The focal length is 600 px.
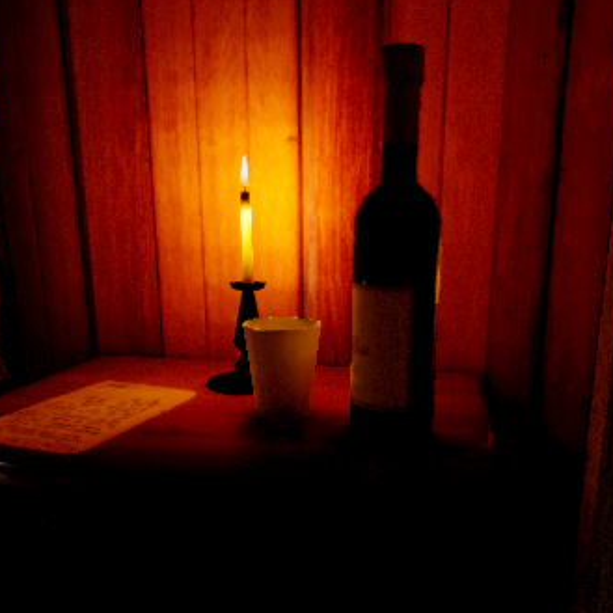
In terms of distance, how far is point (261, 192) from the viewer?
1.18m

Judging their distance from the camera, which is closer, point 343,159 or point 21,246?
point 343,159

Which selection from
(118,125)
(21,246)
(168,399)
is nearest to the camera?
(168,399)

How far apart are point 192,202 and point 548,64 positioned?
2.26 ft

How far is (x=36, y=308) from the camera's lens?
52.0 inches

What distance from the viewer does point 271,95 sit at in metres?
1.15

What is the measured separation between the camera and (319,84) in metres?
1.12

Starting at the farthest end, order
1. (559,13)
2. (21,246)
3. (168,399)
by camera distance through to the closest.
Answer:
1. (21,246)
2. (559,13)
3. (168,399)

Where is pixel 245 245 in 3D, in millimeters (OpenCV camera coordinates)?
(-99, -97, 1014)

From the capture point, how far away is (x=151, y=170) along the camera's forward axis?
122 cm

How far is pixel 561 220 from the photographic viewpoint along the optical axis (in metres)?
1.06

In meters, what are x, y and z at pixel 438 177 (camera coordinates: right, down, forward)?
(0.24, -0.23, 1.10)

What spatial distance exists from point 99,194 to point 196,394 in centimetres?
51

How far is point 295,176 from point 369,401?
57 cm

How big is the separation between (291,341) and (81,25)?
2.63 feet

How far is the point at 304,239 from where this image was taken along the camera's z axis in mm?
1169

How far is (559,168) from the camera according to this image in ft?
3.45

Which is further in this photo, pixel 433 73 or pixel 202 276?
pixel 202 276

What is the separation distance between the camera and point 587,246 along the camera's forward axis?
1055mm

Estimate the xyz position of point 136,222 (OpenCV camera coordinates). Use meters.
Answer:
(-0.34, -0.16, 1.24)

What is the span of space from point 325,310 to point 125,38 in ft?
2.06

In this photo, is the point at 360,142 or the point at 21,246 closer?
the point at 360,142

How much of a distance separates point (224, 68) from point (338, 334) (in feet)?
1.76
